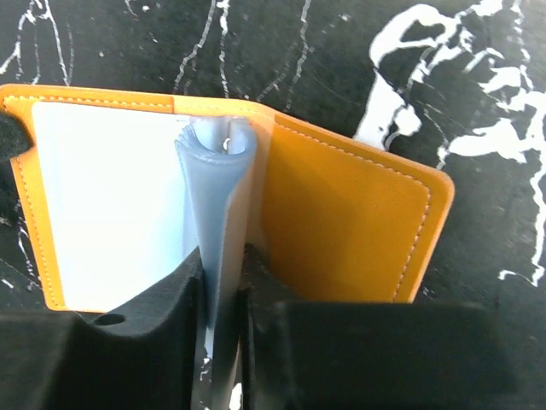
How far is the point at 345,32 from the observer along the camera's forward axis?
0.11 m

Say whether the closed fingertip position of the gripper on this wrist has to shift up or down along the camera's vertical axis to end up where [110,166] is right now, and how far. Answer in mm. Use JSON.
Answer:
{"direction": "up", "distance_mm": 33}

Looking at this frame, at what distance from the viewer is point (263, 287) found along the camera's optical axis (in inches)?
3.75

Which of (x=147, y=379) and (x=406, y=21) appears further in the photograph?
(x=406, y=21)

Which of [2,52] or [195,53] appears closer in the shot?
[195,53]

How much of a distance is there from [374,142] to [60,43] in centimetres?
13.7

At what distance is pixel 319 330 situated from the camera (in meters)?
0.03

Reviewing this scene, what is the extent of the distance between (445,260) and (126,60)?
0.14 m

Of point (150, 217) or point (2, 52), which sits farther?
point (2, 52)

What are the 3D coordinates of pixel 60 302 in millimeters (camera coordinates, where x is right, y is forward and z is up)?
(-98, 162, -45)

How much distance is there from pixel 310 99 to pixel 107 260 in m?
0.10

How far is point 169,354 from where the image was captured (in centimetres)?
6.1

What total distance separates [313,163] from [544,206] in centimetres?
6.7

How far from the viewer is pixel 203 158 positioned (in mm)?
105

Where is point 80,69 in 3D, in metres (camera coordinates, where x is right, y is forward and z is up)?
(-0.084, 0.154, 0.059)

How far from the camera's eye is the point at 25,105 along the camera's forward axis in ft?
0.38

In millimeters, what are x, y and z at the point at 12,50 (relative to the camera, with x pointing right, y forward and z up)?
(-123, 164, 73)

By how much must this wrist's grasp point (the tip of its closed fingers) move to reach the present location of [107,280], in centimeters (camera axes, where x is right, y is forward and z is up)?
(-5.1, 0.6, -1.3)

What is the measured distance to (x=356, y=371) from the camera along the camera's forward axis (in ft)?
0.10

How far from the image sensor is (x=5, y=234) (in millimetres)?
223

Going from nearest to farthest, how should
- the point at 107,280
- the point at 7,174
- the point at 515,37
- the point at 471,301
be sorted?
the point at 515,37 → the point at 471,301 → the point at 107,280 → the point at 7,174

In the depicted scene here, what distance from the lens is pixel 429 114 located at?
0.11 meters

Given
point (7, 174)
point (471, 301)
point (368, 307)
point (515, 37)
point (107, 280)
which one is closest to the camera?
point (368, 307)

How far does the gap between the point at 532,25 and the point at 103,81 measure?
0.15 m

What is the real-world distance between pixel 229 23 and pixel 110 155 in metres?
0.06

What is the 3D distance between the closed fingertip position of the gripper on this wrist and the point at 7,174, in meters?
0.15

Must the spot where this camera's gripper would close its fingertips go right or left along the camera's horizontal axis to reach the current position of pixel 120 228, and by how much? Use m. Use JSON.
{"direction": "left", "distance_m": 0.039}
